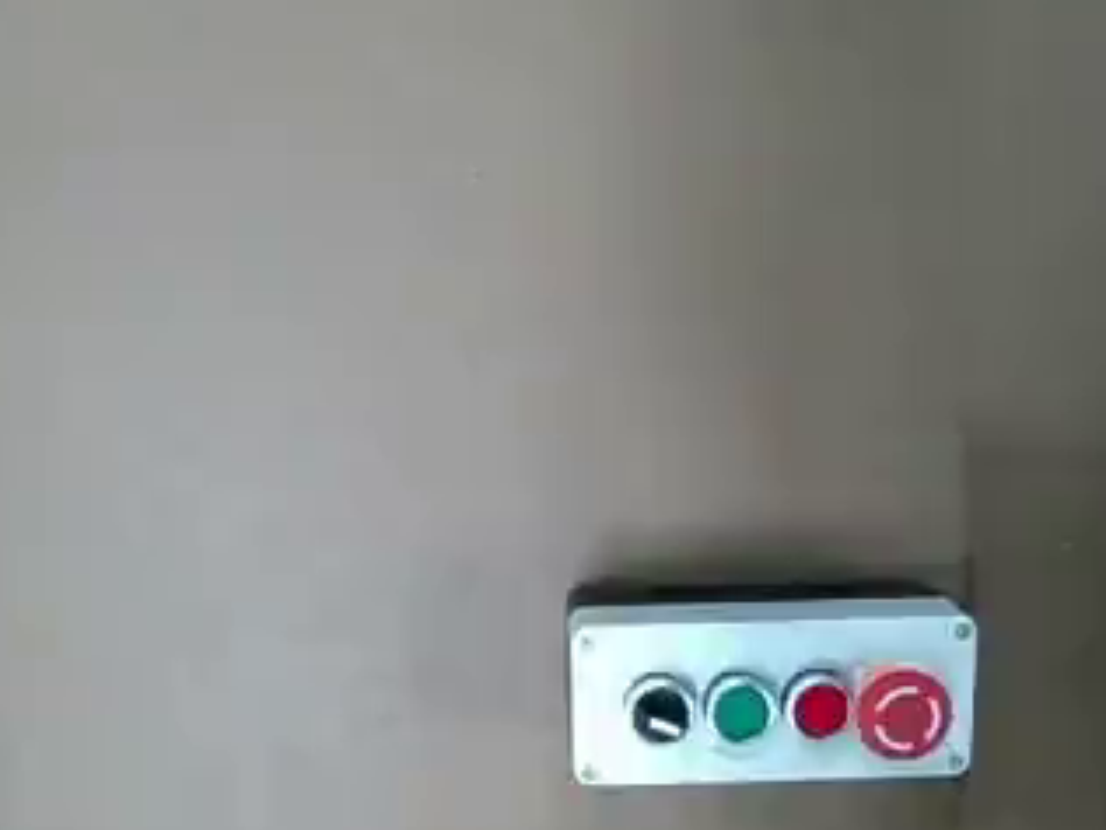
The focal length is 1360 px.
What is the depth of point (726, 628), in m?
0.570
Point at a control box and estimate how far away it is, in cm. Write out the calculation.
Location: (726, 688)
Edges: (572, 695), (975, 685)
Span in pixels = √((975 − 572)² + (695 − 685)²) = 403 px
Physical span ≈ 16.9 cm
Depth = focal length × physical span ÷ span in pixels = 1360 × 16.9 ÷ 403 = 57.0 cm
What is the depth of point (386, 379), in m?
0.611
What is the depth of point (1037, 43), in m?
0.579
